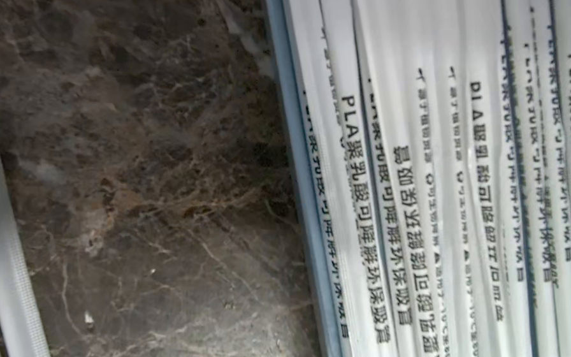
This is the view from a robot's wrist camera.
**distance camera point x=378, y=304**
16.8 cm

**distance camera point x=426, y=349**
16.9 cm

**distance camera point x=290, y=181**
16.6 cm

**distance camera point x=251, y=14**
15.9 cm

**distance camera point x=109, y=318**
15.7 cm

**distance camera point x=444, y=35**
16.2 cm

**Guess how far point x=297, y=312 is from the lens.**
17.2 cm

